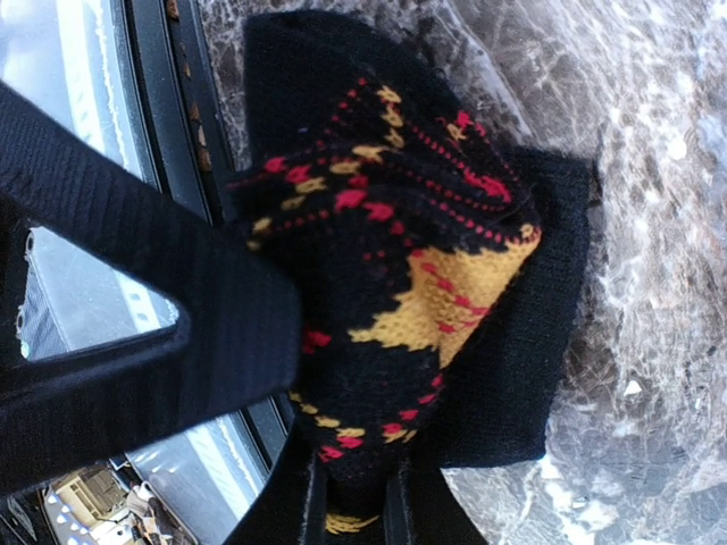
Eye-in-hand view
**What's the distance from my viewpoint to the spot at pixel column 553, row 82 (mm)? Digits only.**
54

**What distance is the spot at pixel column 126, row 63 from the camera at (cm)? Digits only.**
12

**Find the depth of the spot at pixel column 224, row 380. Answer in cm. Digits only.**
4

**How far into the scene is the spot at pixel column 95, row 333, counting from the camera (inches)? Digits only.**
11

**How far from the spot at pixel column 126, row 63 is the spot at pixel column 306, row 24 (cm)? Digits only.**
10

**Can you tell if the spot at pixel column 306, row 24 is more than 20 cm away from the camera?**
no

